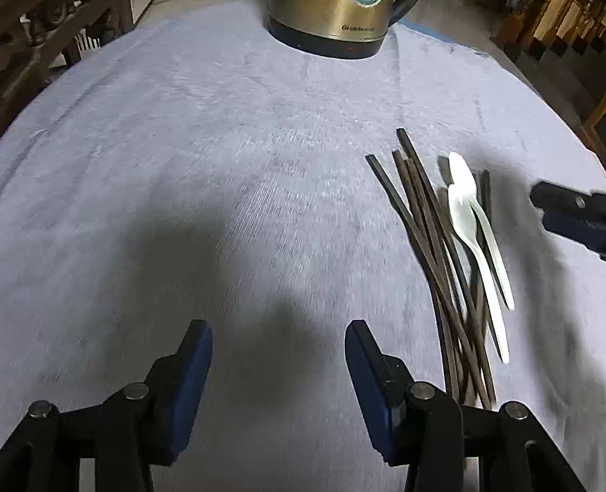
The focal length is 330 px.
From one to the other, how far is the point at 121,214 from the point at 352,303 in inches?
6.62

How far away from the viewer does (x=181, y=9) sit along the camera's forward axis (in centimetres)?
156.1

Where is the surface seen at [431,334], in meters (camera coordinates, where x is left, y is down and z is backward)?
(-0.087, 0.059, -0.205)

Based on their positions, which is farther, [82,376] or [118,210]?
[118,210]

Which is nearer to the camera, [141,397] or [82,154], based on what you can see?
[141,397]

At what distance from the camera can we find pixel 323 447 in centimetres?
16.1

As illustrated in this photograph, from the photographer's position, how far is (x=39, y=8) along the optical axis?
231 mm

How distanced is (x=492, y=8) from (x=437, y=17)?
1.80m

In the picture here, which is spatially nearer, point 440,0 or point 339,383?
point 339,383

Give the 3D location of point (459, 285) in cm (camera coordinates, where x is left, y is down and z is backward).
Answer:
(-11.6, 2.9, -22.5)

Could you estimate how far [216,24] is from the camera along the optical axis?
1.185ft

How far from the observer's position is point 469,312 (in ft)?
0.70

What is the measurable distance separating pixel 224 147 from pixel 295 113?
0.256ft

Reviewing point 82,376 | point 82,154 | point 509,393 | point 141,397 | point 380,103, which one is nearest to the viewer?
point 141,397

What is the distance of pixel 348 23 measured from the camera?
0.31 m

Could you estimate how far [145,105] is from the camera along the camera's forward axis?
26.3 cm

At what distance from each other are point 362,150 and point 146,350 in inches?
8.88

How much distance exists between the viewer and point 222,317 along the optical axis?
187 millimetres

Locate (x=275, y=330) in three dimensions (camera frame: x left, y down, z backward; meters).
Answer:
(0.016, 0.049, -0.190)

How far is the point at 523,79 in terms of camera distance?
1983mm

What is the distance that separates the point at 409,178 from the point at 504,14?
179.98 inches

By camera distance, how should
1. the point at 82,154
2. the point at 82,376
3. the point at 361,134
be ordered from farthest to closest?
the point at 361,134
the point at 82,154
the point at 82,376

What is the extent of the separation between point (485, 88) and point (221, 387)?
1.618ft
